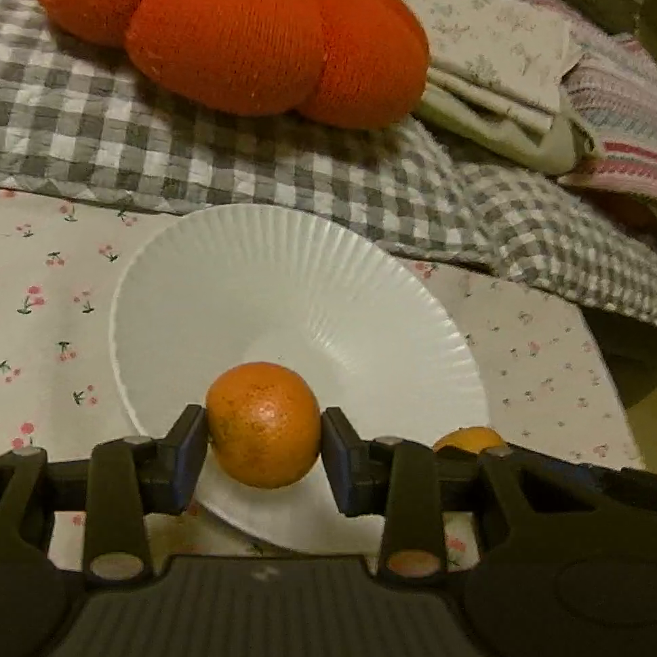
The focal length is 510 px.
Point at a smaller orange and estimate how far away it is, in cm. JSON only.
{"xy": [262, 407], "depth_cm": 14.6}
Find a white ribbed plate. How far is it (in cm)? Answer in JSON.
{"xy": [235, 285], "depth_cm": 29.0}
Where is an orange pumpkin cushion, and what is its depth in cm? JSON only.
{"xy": [239, 28], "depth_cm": 27.6}
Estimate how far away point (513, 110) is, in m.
0.50
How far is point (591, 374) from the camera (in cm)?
39.4
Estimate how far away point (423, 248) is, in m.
0.39
